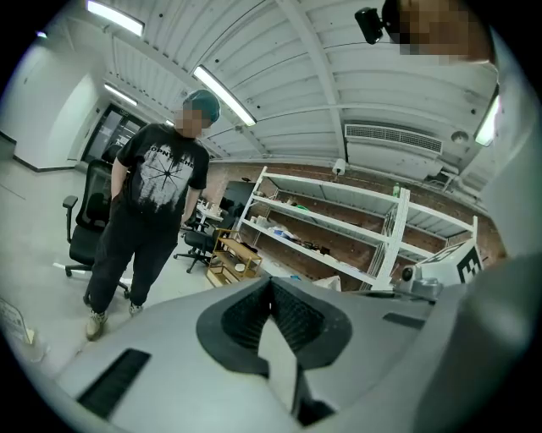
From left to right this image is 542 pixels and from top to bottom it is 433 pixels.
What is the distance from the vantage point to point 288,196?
244.7cm

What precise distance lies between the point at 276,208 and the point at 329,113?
1789 millimetres

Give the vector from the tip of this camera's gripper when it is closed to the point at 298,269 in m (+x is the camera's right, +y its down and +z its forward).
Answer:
(0.454, 0.833, 1.868)

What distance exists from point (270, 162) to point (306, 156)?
94.8cm

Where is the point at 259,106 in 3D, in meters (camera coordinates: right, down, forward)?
(-0.185, -1.901, 1.816)

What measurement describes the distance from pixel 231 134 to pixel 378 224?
380.9cm

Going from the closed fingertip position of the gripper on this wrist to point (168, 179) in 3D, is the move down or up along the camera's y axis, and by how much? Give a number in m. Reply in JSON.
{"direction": "up", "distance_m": 0.230}

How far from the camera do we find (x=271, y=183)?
2.788 metres

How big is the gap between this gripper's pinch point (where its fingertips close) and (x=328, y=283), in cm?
144.7

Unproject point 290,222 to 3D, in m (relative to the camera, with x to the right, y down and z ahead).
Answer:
(0.354, 0.133, 2.271)

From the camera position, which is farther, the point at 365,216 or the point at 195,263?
the point at 195,263

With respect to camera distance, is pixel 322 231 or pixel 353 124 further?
pixel 322 231

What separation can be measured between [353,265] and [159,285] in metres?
2.457

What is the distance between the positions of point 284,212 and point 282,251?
70.7 centimetres

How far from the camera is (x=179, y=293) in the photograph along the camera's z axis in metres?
1.127

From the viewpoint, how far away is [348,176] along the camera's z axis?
1953mm

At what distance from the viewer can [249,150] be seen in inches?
143.28

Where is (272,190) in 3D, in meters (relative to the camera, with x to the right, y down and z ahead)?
(0.042, -0.535, 2.721)

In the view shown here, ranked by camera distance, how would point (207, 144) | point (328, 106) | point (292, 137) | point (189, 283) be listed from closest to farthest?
point (328, 106)
point (189, 283)
point (292, 137)
point (207, 144)

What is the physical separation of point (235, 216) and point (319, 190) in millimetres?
1344

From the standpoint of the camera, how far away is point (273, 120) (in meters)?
2.082

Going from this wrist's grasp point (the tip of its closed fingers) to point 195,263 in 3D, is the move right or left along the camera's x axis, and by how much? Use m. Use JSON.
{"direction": "left", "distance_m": 1.259}

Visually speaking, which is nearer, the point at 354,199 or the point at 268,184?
the point at 354,199

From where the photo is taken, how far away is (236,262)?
5.422ft

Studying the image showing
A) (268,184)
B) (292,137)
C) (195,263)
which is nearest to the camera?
(195,263)

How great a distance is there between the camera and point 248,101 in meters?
1.775

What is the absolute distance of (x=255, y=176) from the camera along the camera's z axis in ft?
10.435
